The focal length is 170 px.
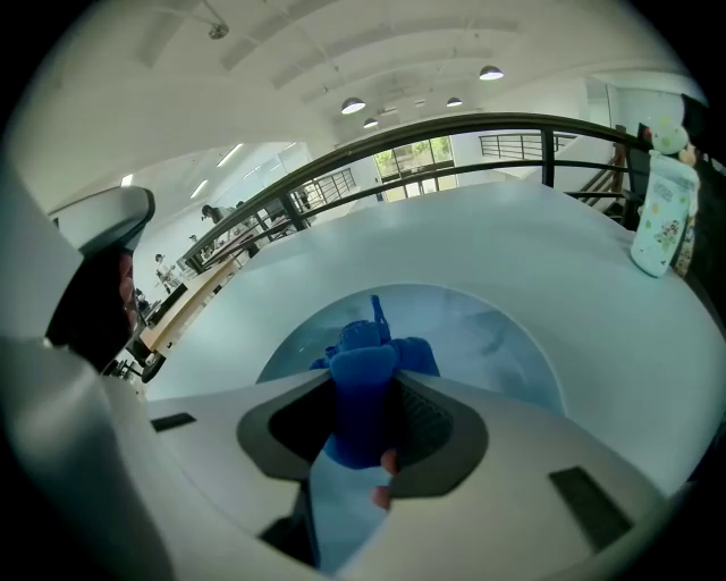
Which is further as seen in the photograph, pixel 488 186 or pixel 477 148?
pixel 477 148

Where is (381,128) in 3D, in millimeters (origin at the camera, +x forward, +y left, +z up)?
(4774, -666, 5462)

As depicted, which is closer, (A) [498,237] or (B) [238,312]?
(A) [498,237]

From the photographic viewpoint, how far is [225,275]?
979 mm

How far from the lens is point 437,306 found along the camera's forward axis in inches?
6.52

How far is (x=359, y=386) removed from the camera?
0.084m

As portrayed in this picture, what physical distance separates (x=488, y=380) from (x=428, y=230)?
11.97 inches

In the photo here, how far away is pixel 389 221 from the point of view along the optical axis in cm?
45.8

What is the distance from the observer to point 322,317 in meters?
0.197

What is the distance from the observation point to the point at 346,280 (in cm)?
29.7

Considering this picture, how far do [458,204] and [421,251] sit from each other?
0.257m

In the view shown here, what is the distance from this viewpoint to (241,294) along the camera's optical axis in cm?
42.7

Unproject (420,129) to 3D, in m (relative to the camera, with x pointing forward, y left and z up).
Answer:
(0.553, -0.242, 0.647)

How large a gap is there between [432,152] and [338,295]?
7.408 m

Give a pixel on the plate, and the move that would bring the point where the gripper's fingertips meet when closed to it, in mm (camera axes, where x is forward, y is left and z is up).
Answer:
(489, 339), offset (19, -118, 3)

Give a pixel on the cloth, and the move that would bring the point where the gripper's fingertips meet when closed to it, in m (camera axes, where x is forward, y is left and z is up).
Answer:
(360,397), offset (-0.023, -0.005, -0.010)

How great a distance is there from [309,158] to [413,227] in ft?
17.230

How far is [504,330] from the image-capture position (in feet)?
0.376

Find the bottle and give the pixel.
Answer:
(660, 200)

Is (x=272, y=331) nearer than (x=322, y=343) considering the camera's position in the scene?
No
